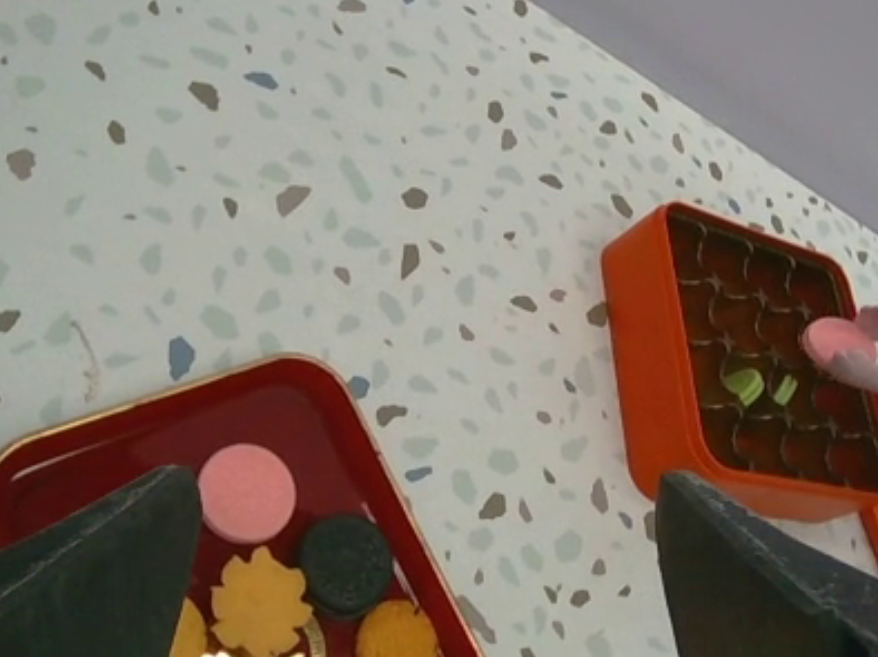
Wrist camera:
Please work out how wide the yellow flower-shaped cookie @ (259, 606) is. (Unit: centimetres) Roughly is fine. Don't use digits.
Four centimetres
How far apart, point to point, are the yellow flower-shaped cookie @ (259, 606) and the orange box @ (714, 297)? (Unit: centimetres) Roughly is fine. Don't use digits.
Thirty-four centimetres
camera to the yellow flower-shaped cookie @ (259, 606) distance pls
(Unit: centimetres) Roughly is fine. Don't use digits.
Thirty-six centimetres
